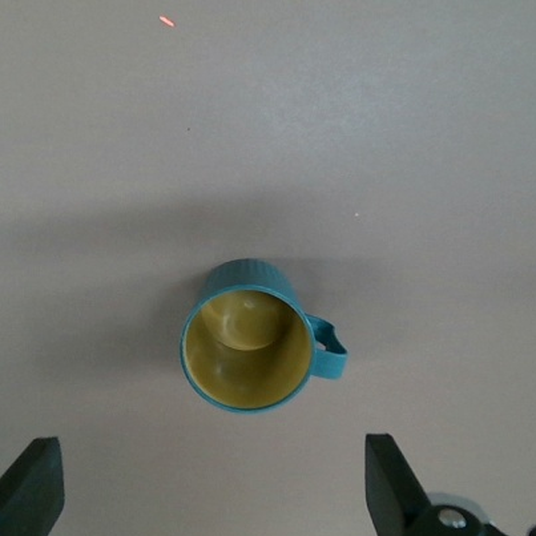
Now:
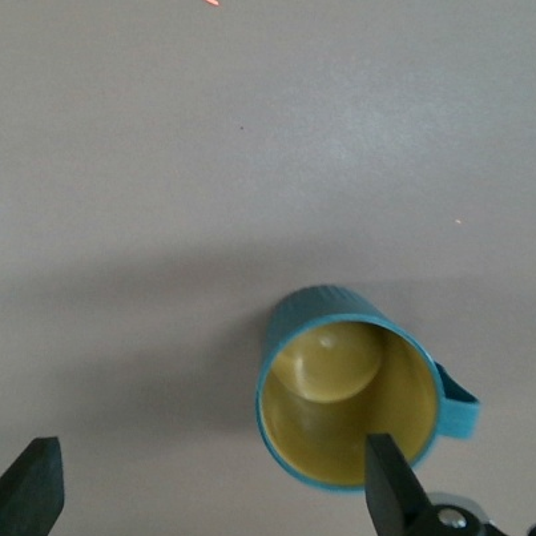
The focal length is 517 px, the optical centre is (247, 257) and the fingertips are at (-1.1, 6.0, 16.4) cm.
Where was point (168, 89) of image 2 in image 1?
[130, 93]
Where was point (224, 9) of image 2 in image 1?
[178, 30]
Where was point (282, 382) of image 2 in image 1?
[211, 333]
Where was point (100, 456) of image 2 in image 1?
[59, 383]
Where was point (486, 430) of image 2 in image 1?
[366, 374]
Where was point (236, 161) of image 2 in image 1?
[183, 155]
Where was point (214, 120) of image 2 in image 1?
[167, 121]
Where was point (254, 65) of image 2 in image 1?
[201, 78]
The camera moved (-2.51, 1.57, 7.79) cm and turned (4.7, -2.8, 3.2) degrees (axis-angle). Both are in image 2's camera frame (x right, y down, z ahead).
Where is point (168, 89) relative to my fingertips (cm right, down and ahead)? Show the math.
Match in image 1: (130, 93)
Lens distortion: small
With the camera's turn undone = (130, 93) rotated by (-4.7, 2.8, -3.2) degrees = (151, 146)
Disparity in y = 146 − 89 = 57 px
Pixels from centre = 146 − 257 = -111 px
Depth = (focal length × move down − pixels from centre × move ahead) / disparity = (517 × 1.57 − (-111) × 7.79) / 57 = (811.69 − (-864.69)) / 57 = 1676.38 / 57 = 29.4 cm
Right of the camera = (x − centre x) × depth / focal length = (168 − 247) × 29.4 / 517 = -4.5 cm
Down from the camera = (y − centre y) × depth / focal length = (89 − 257) × 29.4 / 517 = -9.6 cm
Offset = (right, down, depth) − fingertips = (-4.5, -9.6, 29.4) − (-1.1, 6.0, 16.4) = (-3.4, -15.6, 13.0) cm
Would closing now pinch that exact spot? no
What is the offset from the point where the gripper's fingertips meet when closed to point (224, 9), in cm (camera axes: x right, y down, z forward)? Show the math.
Match in image 1: (178, 30)
Lens distortion: small
With the camera's turn undone = (178, 30) rotated by (-4.7, 2.8, -3.2) degrees = (194, 83)
Disparity in y = 83 − 9 = 74 px
Pixels from centre = 83 − 257 = -174 px
Depth = (focal length × move down − pixels from centre × move ahead) / disparity = (517 × 1.57 − (-174) × 7.79) / 74 = (811.69 − (-1355.46)) / 74 = 2167.15 / 74 = 29.3 cm
Right of the camera ≈ -1.4 cm
Down from the camera ≈ -14.2 cm
Offset = (right, down, depth) − fingertips = (-1.4, -14.2, 29.3) − (-1.1, 6.0, 16.4) = (-0.3, -20.2, 12.9) cm
Would closing now pinch that exact spot? no
